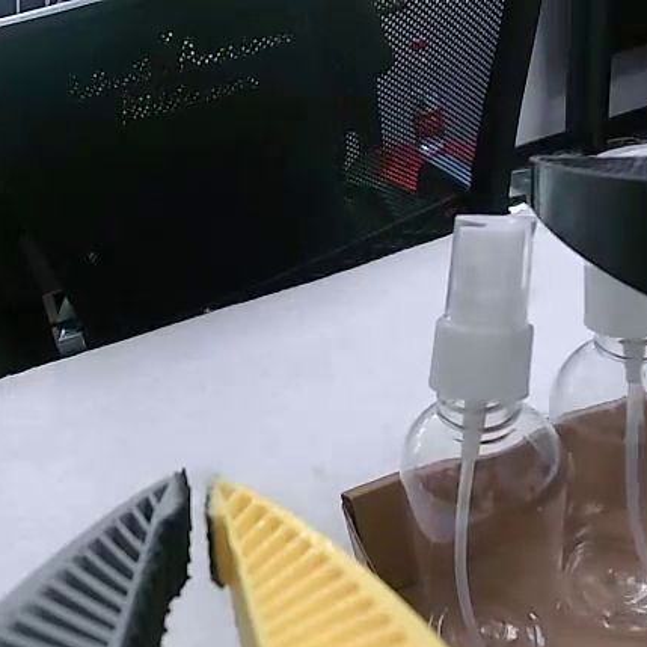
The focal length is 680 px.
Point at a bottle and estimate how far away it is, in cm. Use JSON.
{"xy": [481, 453], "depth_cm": 17.6}
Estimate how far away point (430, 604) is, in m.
0.232
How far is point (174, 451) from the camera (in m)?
0.362
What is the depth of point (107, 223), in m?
0.629
